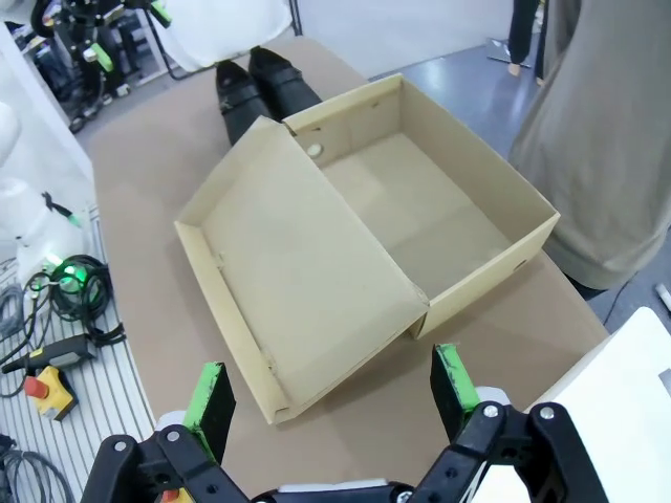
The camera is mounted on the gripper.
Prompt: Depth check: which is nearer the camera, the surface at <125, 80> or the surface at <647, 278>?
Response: the surface at <647, 278>

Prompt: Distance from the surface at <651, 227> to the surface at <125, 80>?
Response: 321.9 cm

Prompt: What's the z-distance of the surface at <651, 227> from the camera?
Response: 44.0 cm

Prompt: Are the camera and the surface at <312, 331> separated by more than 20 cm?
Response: yes

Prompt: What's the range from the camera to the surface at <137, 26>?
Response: 239.3 cm

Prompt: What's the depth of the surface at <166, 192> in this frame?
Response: 62.7 cm

